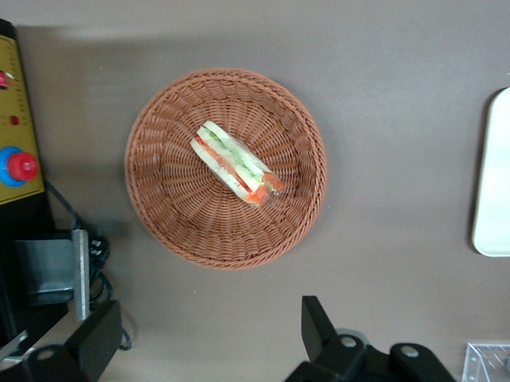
**Question:** Should the robot plan a wider path for the sandwich than for the wicker basket near (x=158, y=231)?
A. no
B. yes
**Answer:** A

**Question:** Which would take more wrapping paper to cover completely, the sandwich or the wicker basket near (x=158, y=231)?
A. the sandwich
B. the wicker basket
**Answer:** B

**Question:** Would the wicker basket near (x=158, y=231) mostly fit inside a crop of the image's right half?
A. no
B. yes
**Answer:** A

